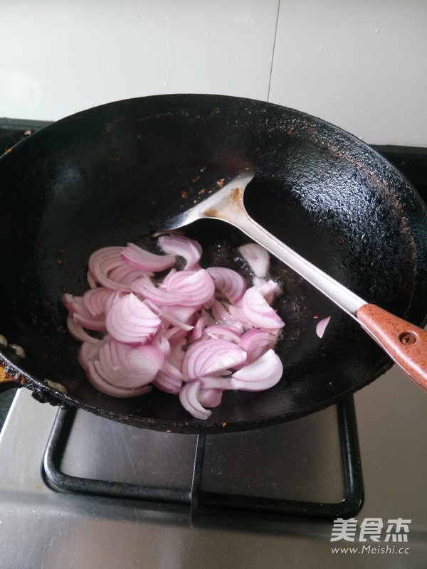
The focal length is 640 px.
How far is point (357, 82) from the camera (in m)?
0.63
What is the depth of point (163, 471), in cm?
48.2
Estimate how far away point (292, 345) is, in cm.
51.6
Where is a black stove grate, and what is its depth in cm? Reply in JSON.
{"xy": [213, 498], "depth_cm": 46.2}
